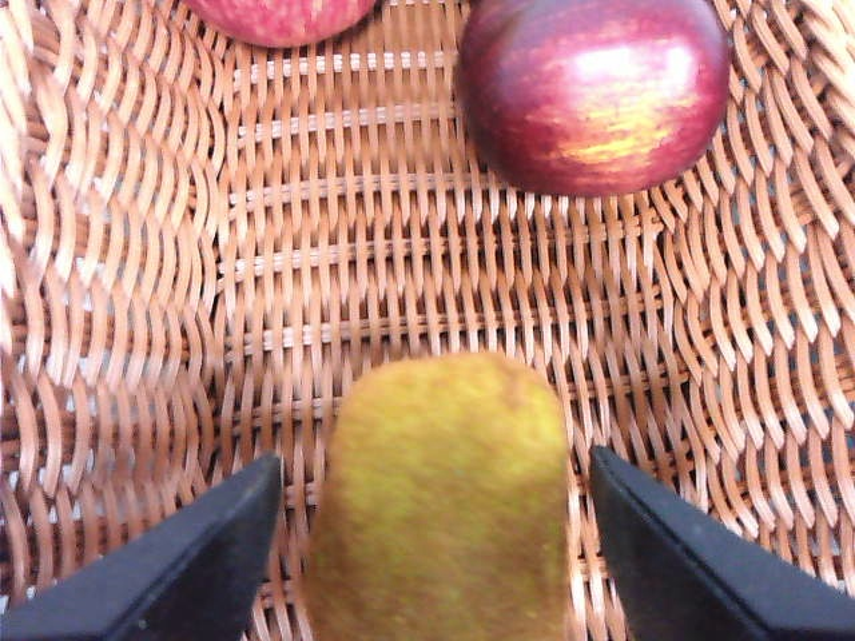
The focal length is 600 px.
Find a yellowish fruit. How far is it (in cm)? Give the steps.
Pixel: (442, 502)
Edges: (321, 496), (567, 496)
Apparent size = 567 - 321 = 246 px
True size ≈ 4.6 cm
Depth = focal length · true size / apparent size = 600 · 4.6 / 246 = 11.2 cm
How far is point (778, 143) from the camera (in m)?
0.147
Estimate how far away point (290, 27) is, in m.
0.164
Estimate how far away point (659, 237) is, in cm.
18.2
